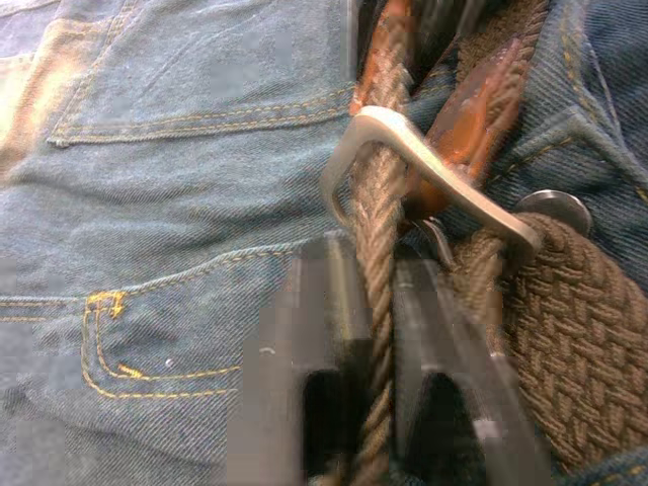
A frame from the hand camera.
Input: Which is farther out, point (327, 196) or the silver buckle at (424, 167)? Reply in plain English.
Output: It would be point (327, 196).
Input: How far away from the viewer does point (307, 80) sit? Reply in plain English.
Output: About 165 millimeters from the camera.
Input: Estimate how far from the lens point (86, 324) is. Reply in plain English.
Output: It's about 138 millimeters away.
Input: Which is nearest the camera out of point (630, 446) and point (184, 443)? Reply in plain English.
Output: Should be point (630, 446).
